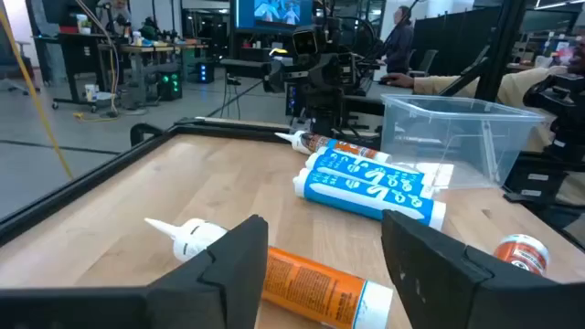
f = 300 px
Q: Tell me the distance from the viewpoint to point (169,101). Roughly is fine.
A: Roughly 4.5 m.
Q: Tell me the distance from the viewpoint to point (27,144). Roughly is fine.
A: Roughly 2.7 m.
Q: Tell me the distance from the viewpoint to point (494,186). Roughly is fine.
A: Roughly 0.6 m.
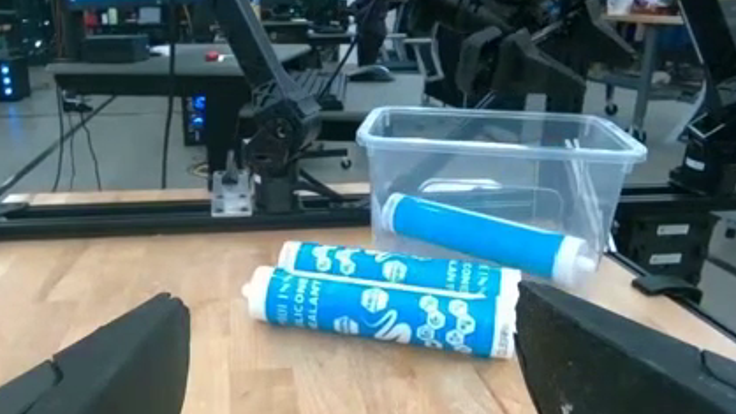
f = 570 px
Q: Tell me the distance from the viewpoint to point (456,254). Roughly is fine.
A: Roughly 0.6 m.
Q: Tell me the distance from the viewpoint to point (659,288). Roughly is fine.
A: Roughly 0.6 m.
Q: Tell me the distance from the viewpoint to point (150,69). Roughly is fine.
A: Roughly 1.1 m.
